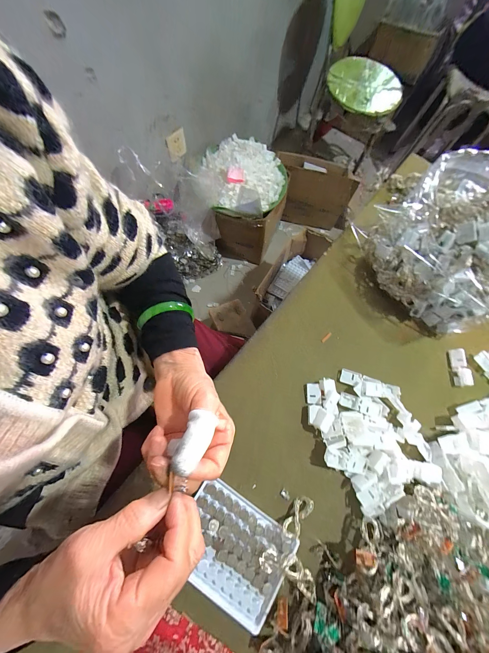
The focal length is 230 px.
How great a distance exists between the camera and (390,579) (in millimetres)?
235

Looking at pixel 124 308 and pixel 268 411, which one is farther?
pixel 124 308

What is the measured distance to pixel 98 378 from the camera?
0.868 feet

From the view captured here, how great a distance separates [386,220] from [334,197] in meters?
0.844

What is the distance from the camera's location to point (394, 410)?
33.4cm

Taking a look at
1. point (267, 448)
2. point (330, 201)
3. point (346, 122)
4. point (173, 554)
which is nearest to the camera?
point (173, 554)

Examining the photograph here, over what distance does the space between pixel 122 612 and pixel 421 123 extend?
77.24 inches

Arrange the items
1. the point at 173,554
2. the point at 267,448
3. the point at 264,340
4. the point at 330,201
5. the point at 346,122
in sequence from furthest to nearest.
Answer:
1. the point at 346,122
2. the point at 330,201
3. the point at 264,340
4. the point at 267,448
5. the point at 173,554

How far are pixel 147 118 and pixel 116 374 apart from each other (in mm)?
862

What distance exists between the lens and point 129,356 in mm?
333

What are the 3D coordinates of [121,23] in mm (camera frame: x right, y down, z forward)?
(-315, -775, 592)

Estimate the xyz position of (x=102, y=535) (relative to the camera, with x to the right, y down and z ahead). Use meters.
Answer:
(-0.092, 0.136, 0.151)

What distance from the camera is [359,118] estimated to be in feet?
3.789

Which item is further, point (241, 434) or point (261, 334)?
point (261, 334)

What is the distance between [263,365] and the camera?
1.106ft

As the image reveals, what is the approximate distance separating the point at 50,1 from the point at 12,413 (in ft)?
2.576

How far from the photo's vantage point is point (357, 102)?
42.59 inches

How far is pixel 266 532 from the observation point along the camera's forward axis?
270 millimetres

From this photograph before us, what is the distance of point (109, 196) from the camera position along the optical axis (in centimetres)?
23.3

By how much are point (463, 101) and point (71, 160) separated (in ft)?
5.565

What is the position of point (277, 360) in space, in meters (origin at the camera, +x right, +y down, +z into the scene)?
(0.049, 0.050, 0.342)

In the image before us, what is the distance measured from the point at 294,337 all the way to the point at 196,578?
11.94 inches
